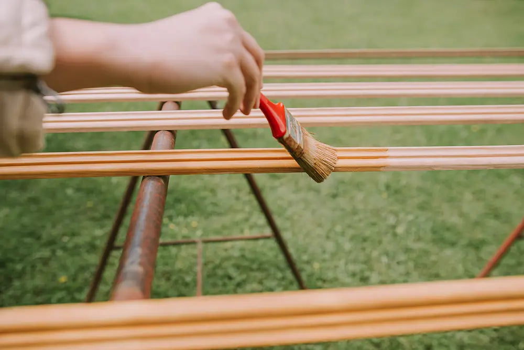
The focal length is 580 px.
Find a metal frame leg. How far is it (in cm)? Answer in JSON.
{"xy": [265, 209], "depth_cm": 149.0}
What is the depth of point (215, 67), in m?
0.641
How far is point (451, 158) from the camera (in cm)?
85.3
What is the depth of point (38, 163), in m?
0.821
